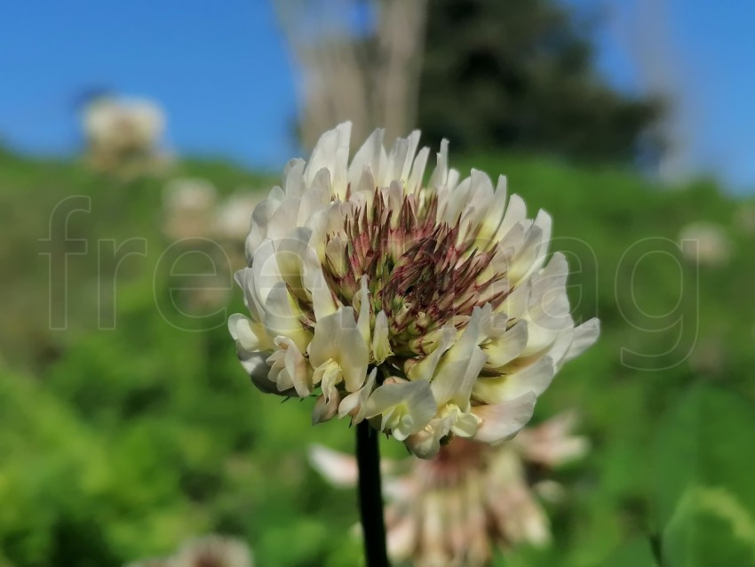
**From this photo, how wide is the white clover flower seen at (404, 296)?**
19 millimetres.

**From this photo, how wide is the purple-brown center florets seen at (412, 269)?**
11 millimetres.

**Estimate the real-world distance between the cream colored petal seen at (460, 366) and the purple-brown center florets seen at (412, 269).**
7 millimetres.

